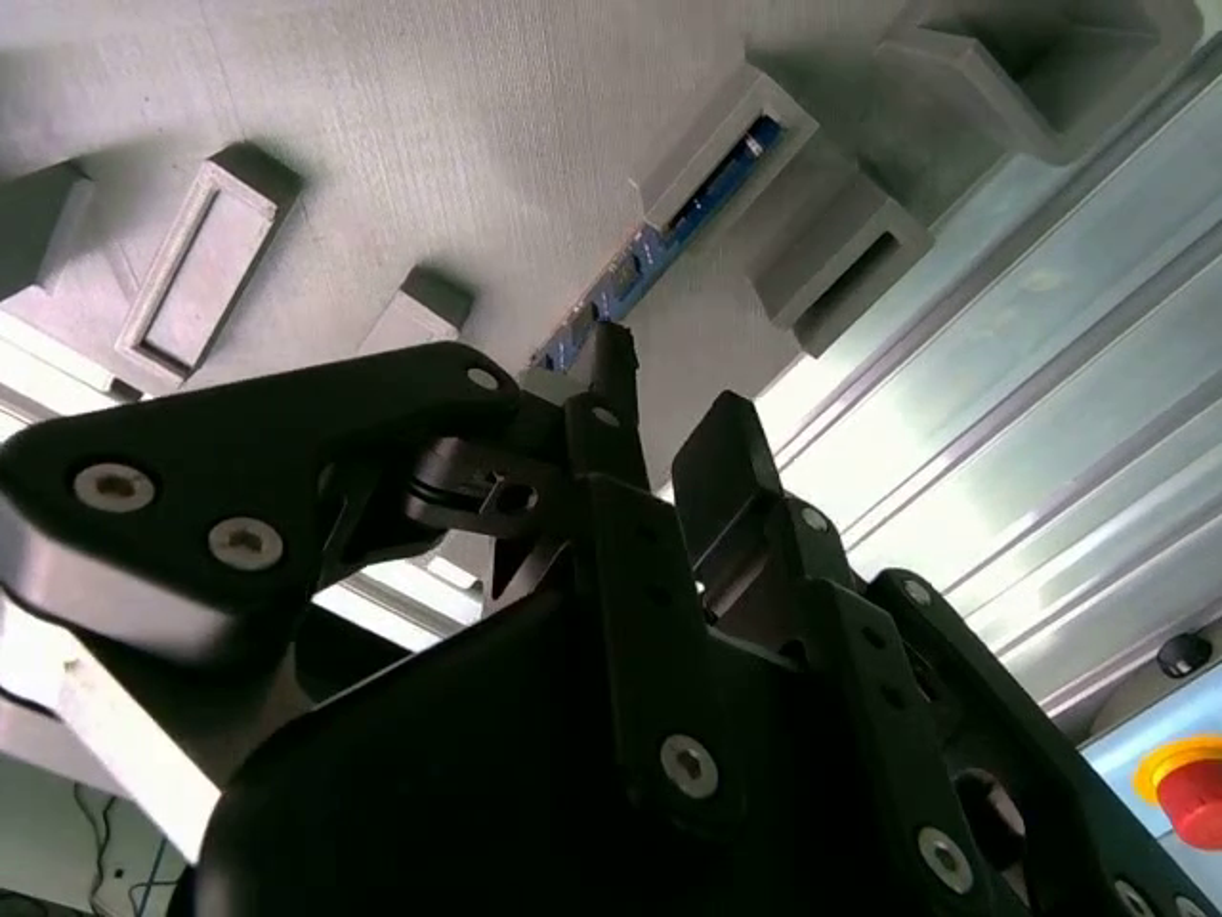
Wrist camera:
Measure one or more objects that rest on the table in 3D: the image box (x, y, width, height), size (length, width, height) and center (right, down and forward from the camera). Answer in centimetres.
gray hollow box: [634, 63, 183, 166]; [3.3, 1.6, 2.6]; [2.1, -6.3, 15.4] cm
gray rectangular block: [775, 176, 157, 181]; [3.3, 1.7, 2.7]; [4.9, -4.5, 16.7] cm

